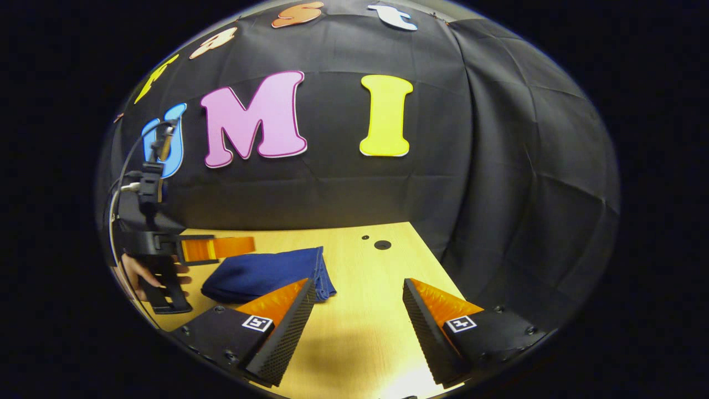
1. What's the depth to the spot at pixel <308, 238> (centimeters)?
62.7
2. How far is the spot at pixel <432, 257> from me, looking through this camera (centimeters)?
47.7
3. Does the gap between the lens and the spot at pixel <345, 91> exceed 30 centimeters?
Yes
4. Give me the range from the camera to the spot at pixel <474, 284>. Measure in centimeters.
58.2
